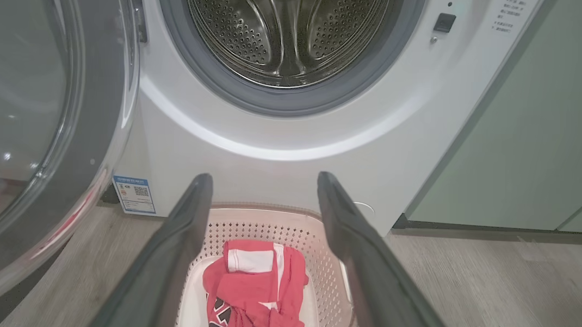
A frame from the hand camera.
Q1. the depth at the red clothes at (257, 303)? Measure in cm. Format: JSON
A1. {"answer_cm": 44.8}

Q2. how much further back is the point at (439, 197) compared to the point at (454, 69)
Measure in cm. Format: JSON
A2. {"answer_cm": 20.5}

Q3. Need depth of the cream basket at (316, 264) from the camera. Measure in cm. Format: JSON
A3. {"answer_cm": 54.1}

